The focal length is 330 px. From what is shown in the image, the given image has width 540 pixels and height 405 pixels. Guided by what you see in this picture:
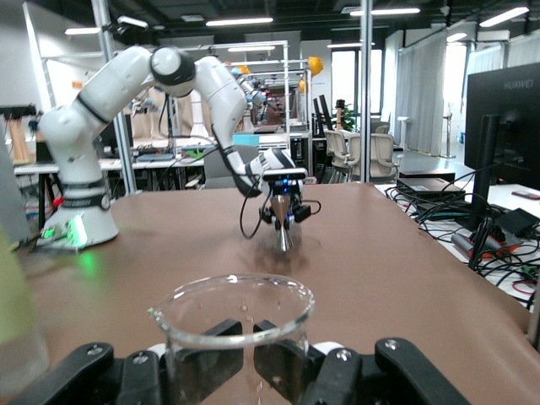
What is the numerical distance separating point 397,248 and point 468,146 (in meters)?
0.527

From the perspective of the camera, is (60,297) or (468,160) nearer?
(60,297)

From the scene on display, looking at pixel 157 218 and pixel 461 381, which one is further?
pixel 157 218

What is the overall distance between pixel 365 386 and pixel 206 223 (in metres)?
1.057

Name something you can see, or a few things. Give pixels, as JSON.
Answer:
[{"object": "clear glass beaker", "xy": [233, 334]}]

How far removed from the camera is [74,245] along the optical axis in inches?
36.06

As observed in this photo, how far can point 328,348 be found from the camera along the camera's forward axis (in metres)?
0.136

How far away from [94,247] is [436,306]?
0.904m

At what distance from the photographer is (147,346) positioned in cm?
53.2

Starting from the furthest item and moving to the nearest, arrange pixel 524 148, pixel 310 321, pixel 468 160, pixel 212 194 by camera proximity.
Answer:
1. pixel 212 194
2. pixel 468 160
3. pixel 524 148
4. pixel 310 321

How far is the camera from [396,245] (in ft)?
2.820

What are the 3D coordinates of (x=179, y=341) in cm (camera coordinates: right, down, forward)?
(-2.8, 4.2, 10.0)

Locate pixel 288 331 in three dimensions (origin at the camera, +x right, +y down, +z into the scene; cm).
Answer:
(0.5, 4.0, 10.2)

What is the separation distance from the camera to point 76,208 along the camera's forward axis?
924mm

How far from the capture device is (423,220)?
1034 millimetres

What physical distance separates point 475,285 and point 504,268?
0.134 meters

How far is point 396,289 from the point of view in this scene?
657mm

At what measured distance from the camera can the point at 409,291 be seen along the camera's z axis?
0.651 meters
